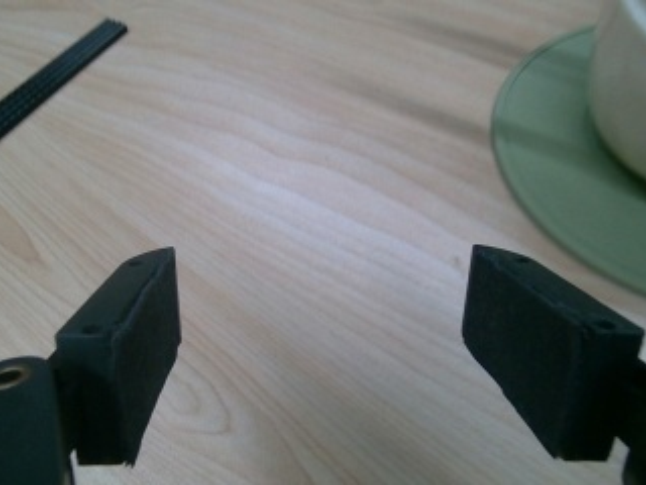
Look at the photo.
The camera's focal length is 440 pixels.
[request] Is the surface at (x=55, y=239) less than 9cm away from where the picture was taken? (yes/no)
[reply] No
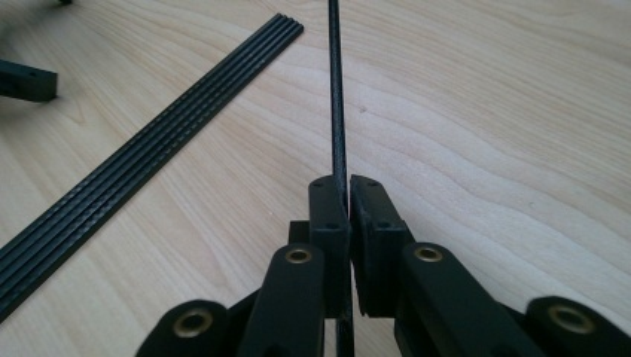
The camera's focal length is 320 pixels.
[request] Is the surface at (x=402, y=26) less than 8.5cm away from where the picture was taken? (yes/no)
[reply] No
